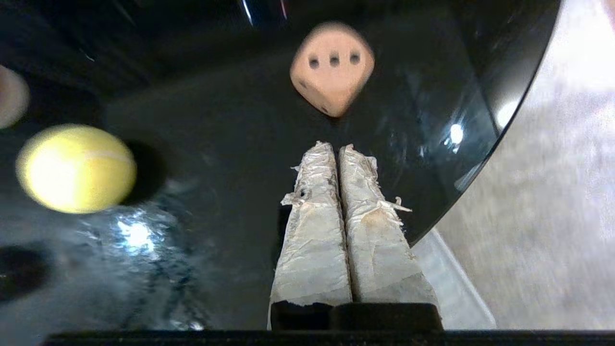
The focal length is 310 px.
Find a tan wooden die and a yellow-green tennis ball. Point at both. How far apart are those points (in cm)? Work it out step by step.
Tan wooden die: pixel (332, 68), depth ≈ 22.8 cm
Yellow-green tennis ball: pixel (76, 167), depth ≈ 21.3 cm
Offset in the image plane ≈ 19.4 cm
Depth offset = 22.8 - 21.3 = 1.5 cm
Distance = √(offset in the image plane² + depth offset²) = √(19.4² + 1.5²) = 19.5 cm
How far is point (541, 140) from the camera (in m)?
0.687
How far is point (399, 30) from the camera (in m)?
0.281
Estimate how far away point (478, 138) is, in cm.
27.7
